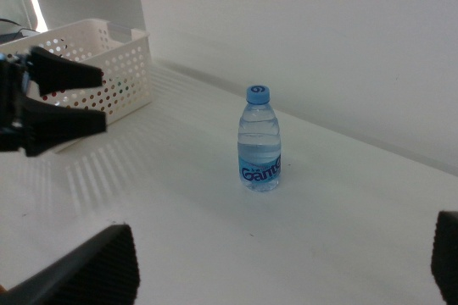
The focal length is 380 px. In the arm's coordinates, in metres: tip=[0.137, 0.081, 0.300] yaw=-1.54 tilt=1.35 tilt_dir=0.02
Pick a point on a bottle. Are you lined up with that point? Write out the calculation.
Bottle: at (259, 140)
Spot straight below the gripper: below the picture
Error right in the picture ≈ -0.018 m
Error up in the picture ≈ 0.390 m
Picture right, in the arm's axes = (cos(yaw), sin(yaw)) = (cos(-1.54), sin(-1.54)) = (0.031, -1.000)
Picture up, in the arm's axes = (-sin(yaw), cos(yaw)) = (1.000, 0.031)
Move = error right × picture right + error up × picture up = -0.018 × (0.031, -1.000) + 0.390 × (1.000, 0.031) = (0.389, 0.030) m
Goal = tip + move = (0.137, 0.081) + (0.389, 0.030) = (0.526, 0.111) m
Distance to move = √(0.389² + 0.030²) = 0.390 m
Lined up (within 0.02 m)? 0.390 ≥ 0.02, so no
